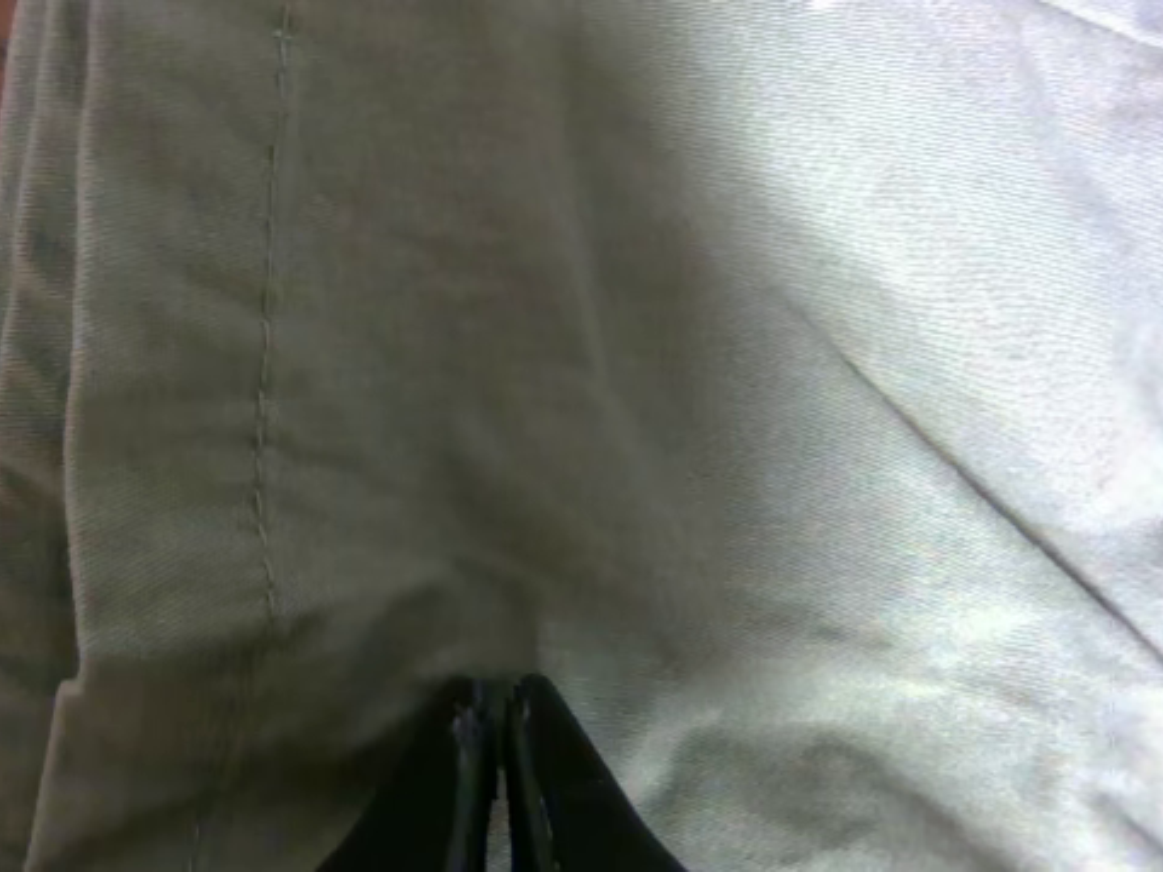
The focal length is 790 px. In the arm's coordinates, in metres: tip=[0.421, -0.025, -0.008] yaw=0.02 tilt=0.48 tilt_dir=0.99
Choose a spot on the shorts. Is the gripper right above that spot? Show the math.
Shorts: pixel (689, 364)
Going straight down, the gripper lands at: (485, 708)
Gap right in the picture ≈ 0.028 m
Gap up in the picture ≈ 0.043 m
Picture right, in the arm's axes = (cos(yaw), sin(yaw)) = (cos(0.02), sin(0.02)) = (1.000, 0.020)
Picture up, in the arm's axes = (-sin(yaw), cos(yaw)) = (-0.020, 1.000)
Move = gap right × picture right + gap up × picture up = 0.028 × (1.000, 0.020) + 0.043 × (-0.020, 1.000) = (0.027, 0.044) m
Goal = tip + move = (0.421, -0.025) + (0.027, 0.044) = (0.448, 0.019) m
Distance to move = √(0.027² + 0.044²) = 0.052 m
Lined up (within 0.02 m)? 0.052 ≥ 0.02, so no
